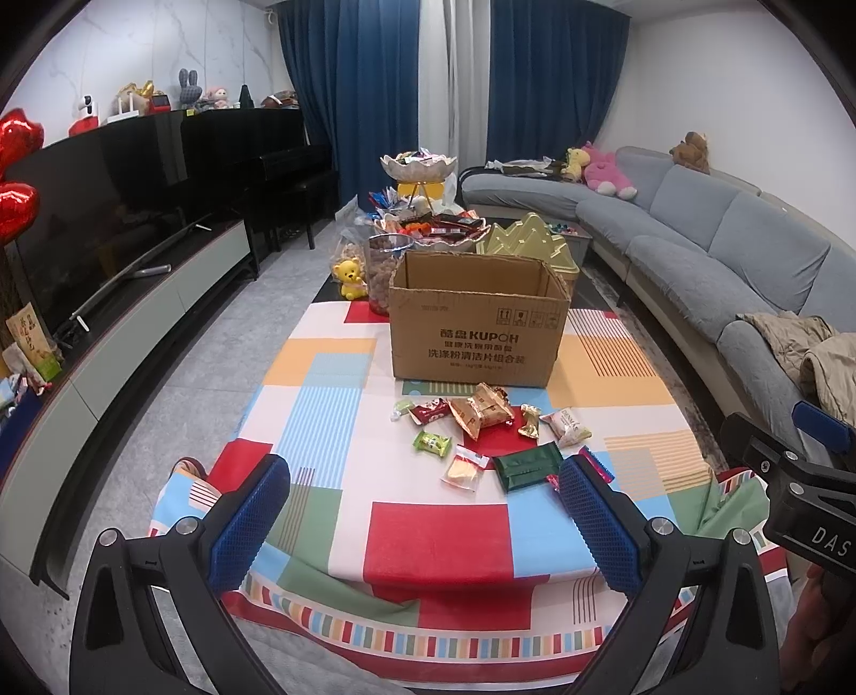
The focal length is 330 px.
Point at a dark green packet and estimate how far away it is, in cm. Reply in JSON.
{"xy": [528, 465], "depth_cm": 36.5}
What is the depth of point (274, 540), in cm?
29.7
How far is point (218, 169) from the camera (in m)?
1.332
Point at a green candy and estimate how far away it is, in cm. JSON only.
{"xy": [431, 443], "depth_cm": 39.0}
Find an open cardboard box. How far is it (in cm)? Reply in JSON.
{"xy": [476, 325], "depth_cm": 41.4}
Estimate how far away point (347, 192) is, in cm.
253.3
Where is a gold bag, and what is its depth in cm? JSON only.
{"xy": [480, 411], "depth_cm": 39.3}
